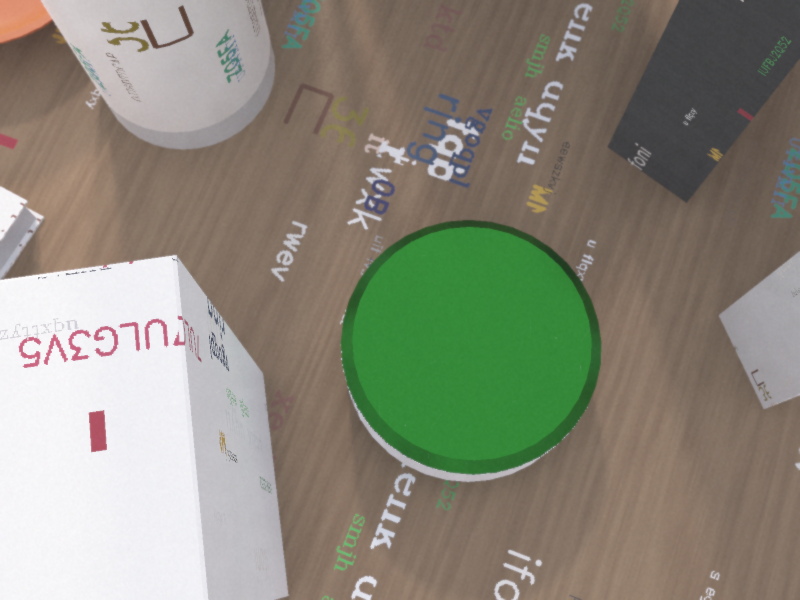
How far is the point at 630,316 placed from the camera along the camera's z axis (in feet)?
1.14

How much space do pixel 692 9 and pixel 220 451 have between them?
0.577 feet

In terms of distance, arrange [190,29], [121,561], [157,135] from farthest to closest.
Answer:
[157,135] → [190,29] → [121,561]

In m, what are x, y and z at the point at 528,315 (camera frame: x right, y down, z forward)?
(0.042, 0.005, 0.311)

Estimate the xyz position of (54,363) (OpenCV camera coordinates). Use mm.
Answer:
(-73, 13, 203)

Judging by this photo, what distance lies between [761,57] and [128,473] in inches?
7.82

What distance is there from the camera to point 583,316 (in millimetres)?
311

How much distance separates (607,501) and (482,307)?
0.269ft

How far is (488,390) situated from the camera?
0.999ft

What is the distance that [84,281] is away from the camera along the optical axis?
0.21 meters

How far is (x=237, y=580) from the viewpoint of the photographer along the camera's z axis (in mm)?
228

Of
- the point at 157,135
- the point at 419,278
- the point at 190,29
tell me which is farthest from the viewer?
the point at 157,135

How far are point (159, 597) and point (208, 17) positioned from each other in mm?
180

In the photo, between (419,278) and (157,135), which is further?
(157,135)

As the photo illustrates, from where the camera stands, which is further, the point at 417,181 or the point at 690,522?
the point at 417,181

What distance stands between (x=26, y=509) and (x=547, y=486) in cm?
18.7

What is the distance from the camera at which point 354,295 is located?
0.32 metres

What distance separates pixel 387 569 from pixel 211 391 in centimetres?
12.3

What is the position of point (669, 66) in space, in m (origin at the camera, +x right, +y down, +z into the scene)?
(0.083, -0.072, 0.297)

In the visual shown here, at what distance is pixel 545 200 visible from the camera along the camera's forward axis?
0.36 meters

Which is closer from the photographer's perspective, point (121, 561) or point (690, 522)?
point (121, 561)

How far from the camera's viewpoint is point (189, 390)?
8.00 inches

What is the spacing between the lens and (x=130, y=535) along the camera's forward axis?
0.19m
